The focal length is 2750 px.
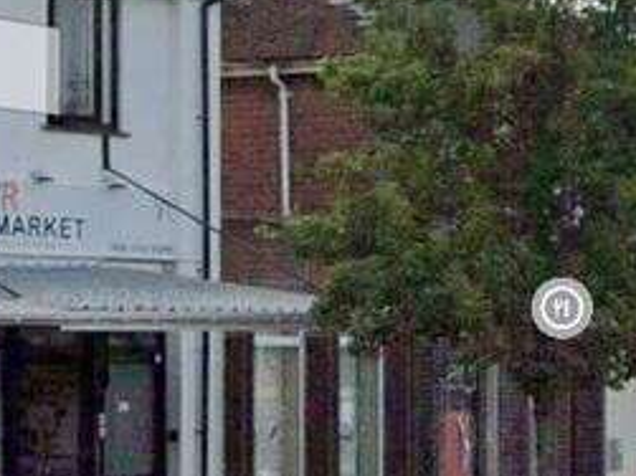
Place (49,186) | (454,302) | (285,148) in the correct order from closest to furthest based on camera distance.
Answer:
(454,302)
(49,186)
(285,148)

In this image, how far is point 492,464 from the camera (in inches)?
1250

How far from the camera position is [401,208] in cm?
1984

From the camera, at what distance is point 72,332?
24449 mm

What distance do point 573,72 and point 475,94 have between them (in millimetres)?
773

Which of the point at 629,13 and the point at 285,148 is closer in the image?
the point at 629,13

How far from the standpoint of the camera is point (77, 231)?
24.6m

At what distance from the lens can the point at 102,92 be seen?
25181 mm

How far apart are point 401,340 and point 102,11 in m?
5.85

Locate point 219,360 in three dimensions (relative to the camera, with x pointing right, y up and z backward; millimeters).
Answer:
(-940, -1170, -26169)

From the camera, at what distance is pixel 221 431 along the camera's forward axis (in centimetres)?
2626

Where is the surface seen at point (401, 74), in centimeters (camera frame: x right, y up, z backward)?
(61, 120, -2015)

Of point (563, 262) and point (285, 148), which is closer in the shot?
point (563, 262)

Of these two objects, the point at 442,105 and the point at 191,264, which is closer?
the point at 442,105

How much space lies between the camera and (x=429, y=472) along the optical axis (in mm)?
29383

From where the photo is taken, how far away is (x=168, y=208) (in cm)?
2581

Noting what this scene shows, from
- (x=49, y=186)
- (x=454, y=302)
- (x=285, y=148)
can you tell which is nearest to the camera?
(x=454, y=302)

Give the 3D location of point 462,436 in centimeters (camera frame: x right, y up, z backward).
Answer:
(162, -223, -3076)

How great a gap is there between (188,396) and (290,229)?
5.09 m

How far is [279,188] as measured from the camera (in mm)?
31192

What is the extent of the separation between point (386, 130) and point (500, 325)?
6.33 feet

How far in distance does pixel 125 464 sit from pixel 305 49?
7256 mm

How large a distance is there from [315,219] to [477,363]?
5.45ft
